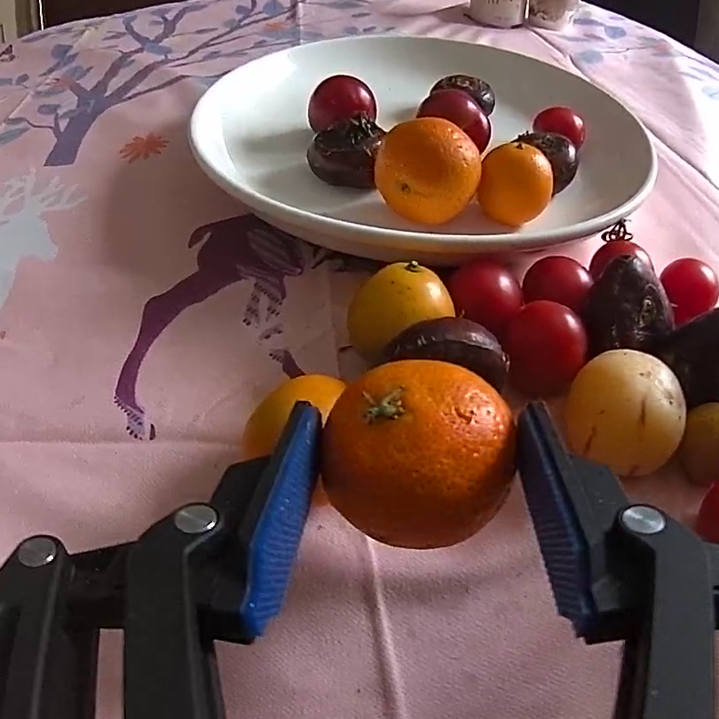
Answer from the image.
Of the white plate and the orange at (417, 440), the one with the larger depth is the white plate.
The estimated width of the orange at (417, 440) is 0.040 m.
